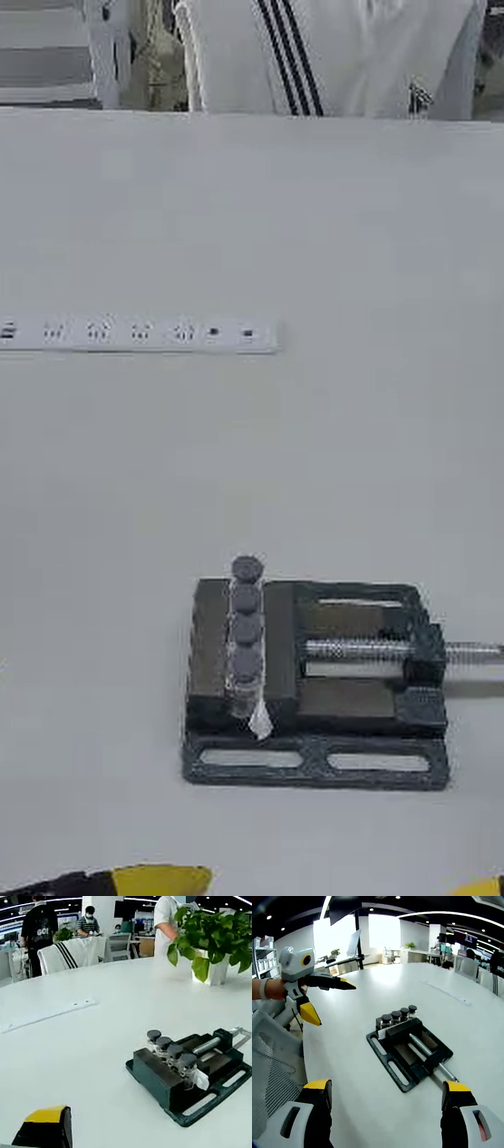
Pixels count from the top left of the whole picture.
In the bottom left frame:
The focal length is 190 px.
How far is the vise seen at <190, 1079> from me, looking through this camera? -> 19.8 centimeters.
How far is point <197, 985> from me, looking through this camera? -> 66.0 centimeters.
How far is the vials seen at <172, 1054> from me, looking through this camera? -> 21.2 centimeters.
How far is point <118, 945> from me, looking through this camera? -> 291.3 centimeters.
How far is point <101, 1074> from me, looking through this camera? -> 27.7 centimeters.
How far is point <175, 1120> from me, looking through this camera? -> 18.9 centimeters.
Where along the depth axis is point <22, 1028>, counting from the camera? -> 43.5 centimeters.
